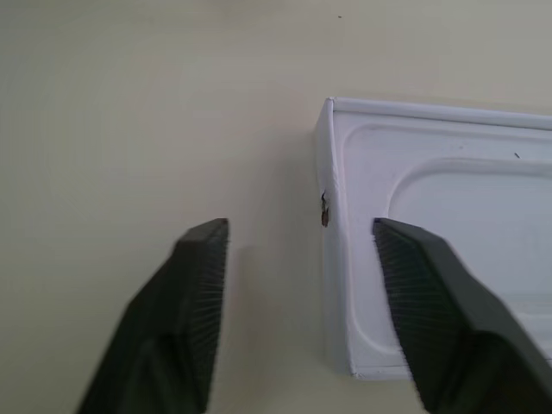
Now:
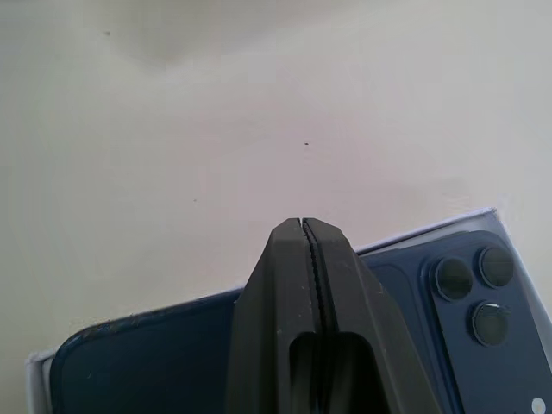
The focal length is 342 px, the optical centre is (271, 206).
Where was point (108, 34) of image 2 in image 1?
out of view
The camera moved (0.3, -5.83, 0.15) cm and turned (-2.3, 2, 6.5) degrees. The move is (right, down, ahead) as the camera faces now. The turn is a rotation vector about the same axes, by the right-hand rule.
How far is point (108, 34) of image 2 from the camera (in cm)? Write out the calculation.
In image 1: out of view, so can't triangulate
Estimated depth ≈ 15.4 cm
